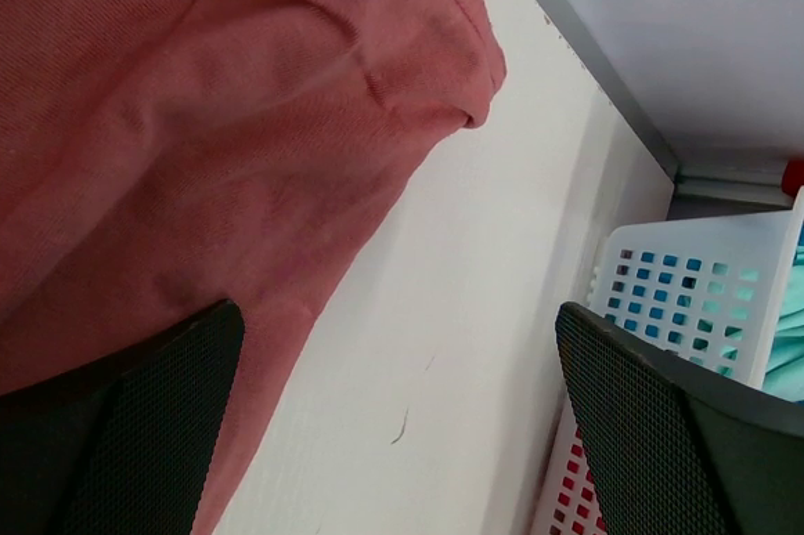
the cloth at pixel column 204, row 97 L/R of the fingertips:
left
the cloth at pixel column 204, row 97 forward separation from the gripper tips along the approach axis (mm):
17
